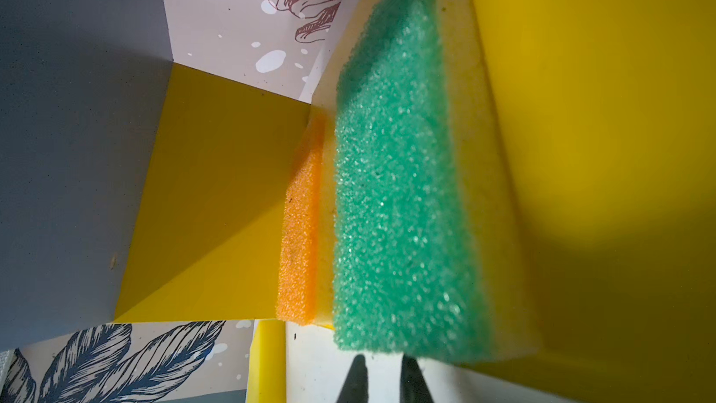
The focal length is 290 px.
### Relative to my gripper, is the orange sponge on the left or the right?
Left.

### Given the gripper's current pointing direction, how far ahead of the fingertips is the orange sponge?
About 6.0 centimeters.

